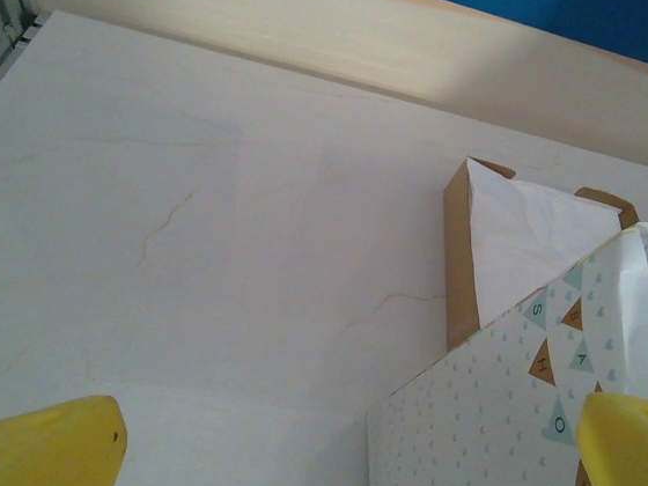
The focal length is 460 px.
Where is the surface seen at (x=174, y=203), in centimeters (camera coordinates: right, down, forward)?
(-13.8, -3.7, 42.4)

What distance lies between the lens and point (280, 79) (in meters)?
0.557

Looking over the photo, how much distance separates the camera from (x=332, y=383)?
36.4cm

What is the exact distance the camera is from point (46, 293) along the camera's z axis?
1.158 feet

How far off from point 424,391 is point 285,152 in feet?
1.022

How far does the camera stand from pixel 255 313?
38.3 centimetres

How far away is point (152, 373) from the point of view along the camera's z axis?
33.9cm

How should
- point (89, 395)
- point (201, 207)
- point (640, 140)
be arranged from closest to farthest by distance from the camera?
point (89, 395)
point (201, 207)
point (640, 140)

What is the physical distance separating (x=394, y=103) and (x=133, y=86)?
0.308 m

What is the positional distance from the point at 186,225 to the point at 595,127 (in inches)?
22.50

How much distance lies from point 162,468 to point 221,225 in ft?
0.673

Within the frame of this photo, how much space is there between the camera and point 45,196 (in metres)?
0.399

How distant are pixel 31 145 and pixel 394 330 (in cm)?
36.9

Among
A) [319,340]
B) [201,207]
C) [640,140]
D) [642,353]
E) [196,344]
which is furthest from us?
[640,140]

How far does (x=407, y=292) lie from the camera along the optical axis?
43.0 cm

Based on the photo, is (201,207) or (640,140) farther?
(640,140)

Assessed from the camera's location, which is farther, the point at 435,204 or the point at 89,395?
the point at 435,204

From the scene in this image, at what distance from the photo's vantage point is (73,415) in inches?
3.26

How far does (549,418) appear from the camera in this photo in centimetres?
15.6

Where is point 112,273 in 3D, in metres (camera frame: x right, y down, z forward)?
(-0.171, 0.025, 0.374)

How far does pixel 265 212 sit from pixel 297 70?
241mm

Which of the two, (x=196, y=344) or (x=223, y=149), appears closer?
(x=196, y=344)

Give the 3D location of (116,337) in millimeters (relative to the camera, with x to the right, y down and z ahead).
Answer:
(-156, 71, 347)
